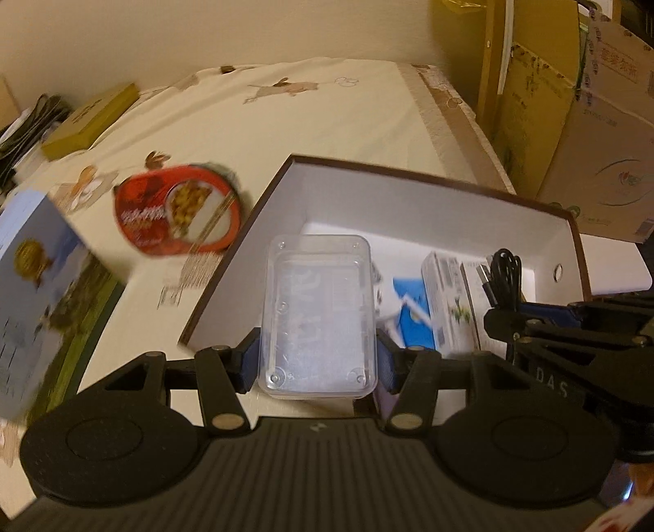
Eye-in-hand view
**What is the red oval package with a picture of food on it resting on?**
The red oval package is resting on the cream patterned cloth.

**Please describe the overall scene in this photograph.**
A black gripper in the foreground holds a clear plastic case in front of an open white box containing small cartons, a blue item and a black cable. Around the box, on a cream patterned cloth, are a red oval food package, a box with a landscape picture, a yellow item and some dark cables. Brown cardboard boxes stand at the upper right, and a plain pale wall is visible behind.

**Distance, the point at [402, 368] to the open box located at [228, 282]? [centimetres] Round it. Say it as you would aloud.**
twenty centimetres

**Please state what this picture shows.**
The picture shows a black gripper holding a clear plastic case above an open white box with brown edges, on a surface covered with a cream patterned cloth.

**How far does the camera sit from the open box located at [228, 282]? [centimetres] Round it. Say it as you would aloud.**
twenty-seven centimetres

